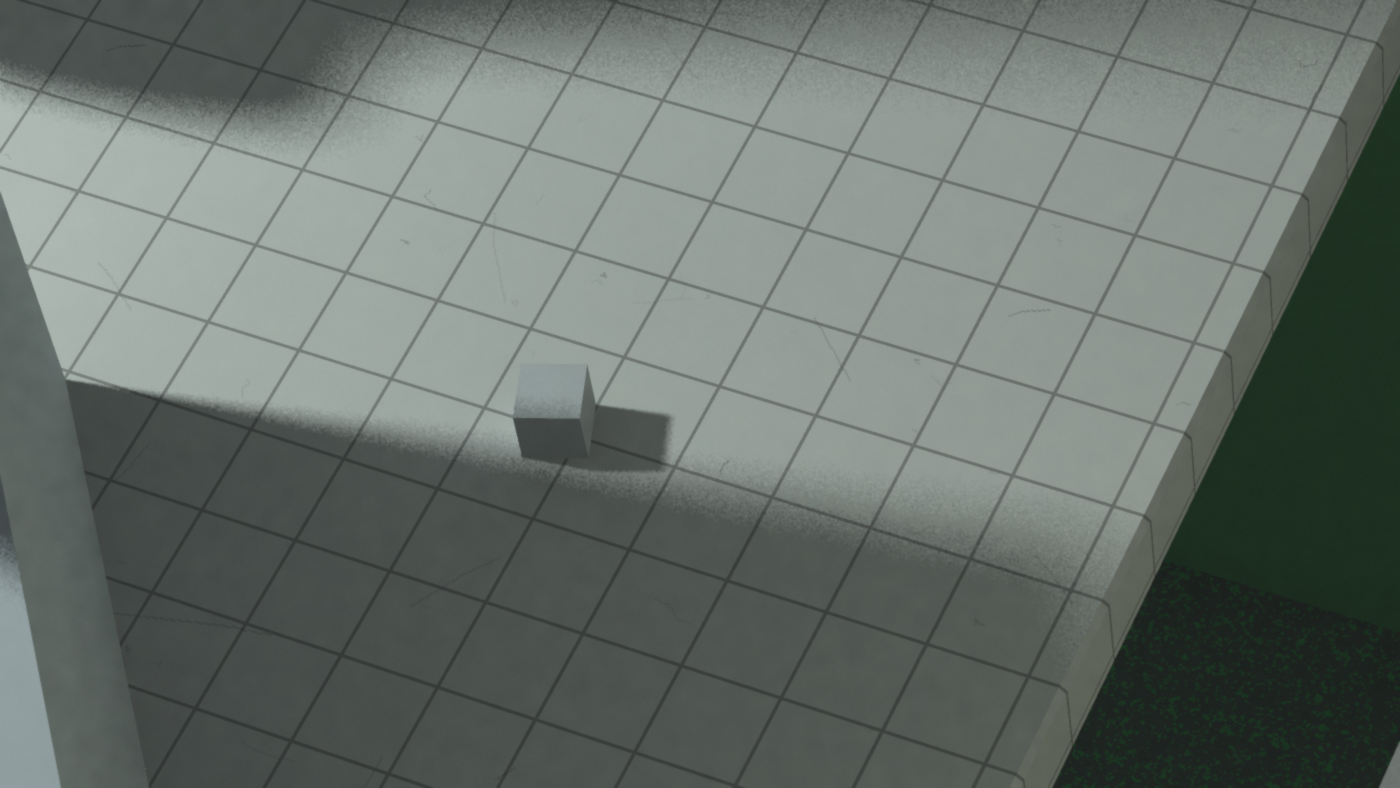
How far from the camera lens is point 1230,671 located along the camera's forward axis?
8.410 feet

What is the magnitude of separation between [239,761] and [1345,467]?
43.80 inches

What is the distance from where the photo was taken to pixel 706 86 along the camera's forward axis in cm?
157.2

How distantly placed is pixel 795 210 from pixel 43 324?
21.6 cm

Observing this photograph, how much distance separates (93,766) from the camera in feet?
4.191

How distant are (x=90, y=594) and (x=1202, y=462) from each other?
31.2 centimetres

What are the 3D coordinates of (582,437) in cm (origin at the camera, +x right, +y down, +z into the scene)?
(-3.2, 1.2, 148.8)

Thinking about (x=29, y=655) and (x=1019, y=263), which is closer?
(x=29, y=655)

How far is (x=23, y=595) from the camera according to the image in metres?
1.205

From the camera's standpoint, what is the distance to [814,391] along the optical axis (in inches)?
59.11

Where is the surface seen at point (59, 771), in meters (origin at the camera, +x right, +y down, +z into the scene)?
(-0.140, 0.083, 1.180)

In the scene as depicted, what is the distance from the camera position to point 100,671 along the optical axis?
4.524 ft

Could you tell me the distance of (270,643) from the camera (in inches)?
57.92

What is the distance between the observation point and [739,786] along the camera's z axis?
4.679 ft

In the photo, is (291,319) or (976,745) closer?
(976,745)

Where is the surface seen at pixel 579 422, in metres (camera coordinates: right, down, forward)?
(-0.033, 0.008, 1.483)

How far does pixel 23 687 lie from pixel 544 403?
32.0cm

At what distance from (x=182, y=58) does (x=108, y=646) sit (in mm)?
238

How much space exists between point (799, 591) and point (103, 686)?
0.199m

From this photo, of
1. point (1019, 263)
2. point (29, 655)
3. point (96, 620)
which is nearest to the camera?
point (29, 655)

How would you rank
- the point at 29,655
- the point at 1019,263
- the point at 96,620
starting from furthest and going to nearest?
the point at 1019,263 > the point at 96,620 > the point at 29,655

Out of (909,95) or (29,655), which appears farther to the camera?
(909,95)

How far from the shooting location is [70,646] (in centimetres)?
130.2
